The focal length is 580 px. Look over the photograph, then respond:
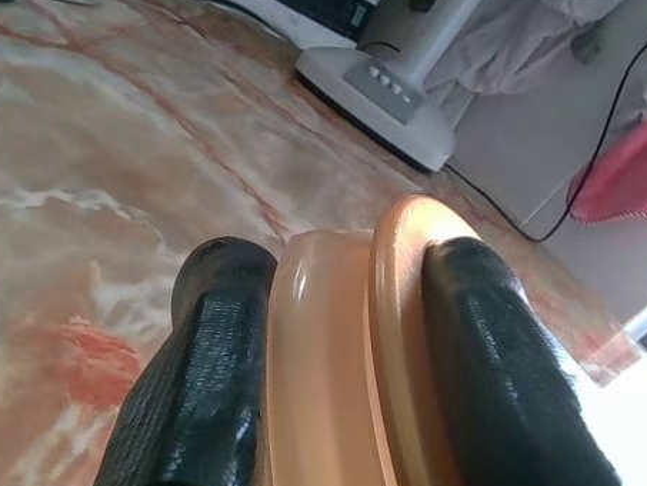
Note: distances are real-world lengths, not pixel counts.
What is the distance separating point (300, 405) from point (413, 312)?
0.02 meters

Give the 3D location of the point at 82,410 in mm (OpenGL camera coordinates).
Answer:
(-82, -57, -195)

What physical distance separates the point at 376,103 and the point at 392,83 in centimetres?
4.8

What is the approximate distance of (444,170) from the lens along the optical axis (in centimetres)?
77.8

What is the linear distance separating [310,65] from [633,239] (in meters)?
0.51

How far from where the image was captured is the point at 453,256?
92 millimetres

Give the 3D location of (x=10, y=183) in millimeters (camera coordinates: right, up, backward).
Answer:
(-140, 27, -253)

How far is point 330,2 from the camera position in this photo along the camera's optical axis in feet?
3.15

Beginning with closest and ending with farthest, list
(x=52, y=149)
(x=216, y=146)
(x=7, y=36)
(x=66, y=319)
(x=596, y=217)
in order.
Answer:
(x=66, y=319), (x=52, y=149), (x=7, y=36), (x=216, y=146), (x=596, y=217)

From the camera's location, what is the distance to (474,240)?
3.84 inches

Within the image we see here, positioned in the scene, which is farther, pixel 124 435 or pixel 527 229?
pixel 527 229

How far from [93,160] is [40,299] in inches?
4.37

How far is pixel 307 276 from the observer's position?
0.305 ft

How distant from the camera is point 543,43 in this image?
2.813 ft

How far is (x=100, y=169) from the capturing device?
305 millimetres

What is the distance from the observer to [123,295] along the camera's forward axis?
0.25m

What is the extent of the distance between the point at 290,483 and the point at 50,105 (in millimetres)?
309

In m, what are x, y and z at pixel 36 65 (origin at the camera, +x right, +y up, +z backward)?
(-0.175, 0.109, -0.344)

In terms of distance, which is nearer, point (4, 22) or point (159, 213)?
point (159, 213)

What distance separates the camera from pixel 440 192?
27.44 inches

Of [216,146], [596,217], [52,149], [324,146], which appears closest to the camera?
[52,149]

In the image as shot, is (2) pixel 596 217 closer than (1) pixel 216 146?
No

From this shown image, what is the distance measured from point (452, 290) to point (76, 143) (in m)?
0.28
